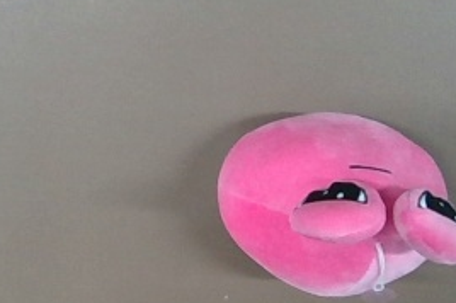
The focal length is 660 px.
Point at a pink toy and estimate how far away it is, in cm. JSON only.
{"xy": [336, 203], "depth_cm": 45.2}
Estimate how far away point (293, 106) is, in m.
0.624
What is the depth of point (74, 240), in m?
0.665
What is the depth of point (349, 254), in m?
0.501
